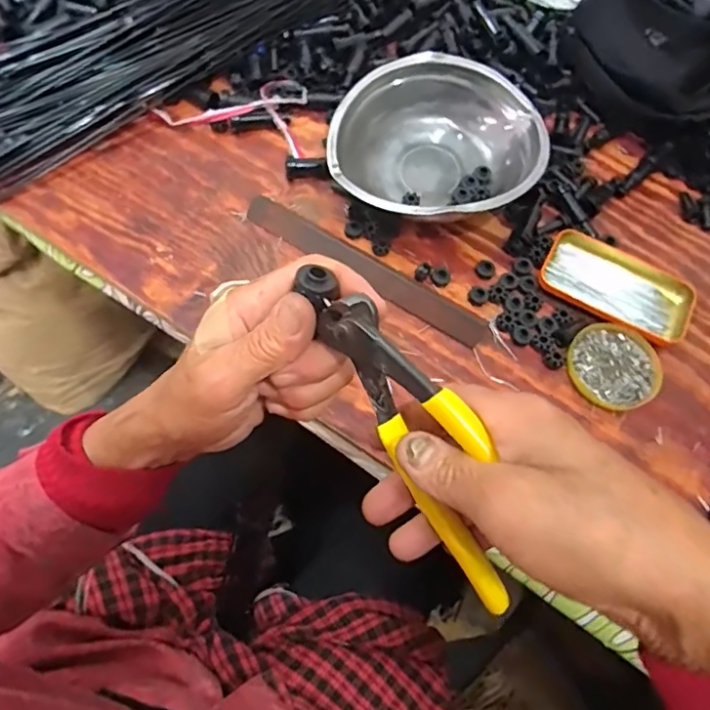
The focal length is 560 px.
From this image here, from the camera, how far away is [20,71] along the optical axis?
23.52 inches

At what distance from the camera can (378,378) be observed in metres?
0.26

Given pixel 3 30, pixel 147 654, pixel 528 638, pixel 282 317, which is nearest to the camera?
pixel 282 317

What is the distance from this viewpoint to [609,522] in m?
0.18

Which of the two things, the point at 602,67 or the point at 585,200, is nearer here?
the point at 585,200

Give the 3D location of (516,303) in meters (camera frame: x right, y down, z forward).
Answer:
(0.158, -0.051, 0.542)

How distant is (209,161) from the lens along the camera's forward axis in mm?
607

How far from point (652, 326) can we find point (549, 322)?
107mm

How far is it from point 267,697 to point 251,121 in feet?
1.87

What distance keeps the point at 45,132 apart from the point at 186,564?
1.560ft

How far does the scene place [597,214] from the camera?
0.61 m

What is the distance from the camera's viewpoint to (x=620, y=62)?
2.153ft

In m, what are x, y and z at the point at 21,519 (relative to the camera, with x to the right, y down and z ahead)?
(-0.183, 0.090, 0.312)

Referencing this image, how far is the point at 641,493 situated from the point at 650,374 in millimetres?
384

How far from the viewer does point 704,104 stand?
617 millimetres

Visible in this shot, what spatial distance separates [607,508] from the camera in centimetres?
18.5

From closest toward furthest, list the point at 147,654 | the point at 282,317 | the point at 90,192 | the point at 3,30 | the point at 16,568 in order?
the point at 282,317, the point at 16,568, the point at 147,654, the point at 90,192, the point at 3,30

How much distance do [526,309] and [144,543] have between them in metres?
0.46

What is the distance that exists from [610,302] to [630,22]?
1.191 ft

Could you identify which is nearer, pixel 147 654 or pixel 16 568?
pixel 16 568

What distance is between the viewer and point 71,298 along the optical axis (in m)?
1.00

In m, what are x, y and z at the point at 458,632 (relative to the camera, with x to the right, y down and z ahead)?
(0.203, 0.542, 1.114)

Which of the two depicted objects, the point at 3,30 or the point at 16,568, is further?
the point at 3,30
